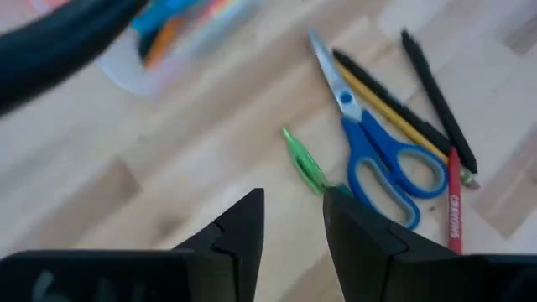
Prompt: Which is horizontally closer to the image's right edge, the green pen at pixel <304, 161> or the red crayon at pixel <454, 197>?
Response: the red crayon

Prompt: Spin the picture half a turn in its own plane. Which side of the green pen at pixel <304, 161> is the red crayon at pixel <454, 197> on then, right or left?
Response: left

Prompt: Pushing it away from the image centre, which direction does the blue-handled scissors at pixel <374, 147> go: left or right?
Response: right

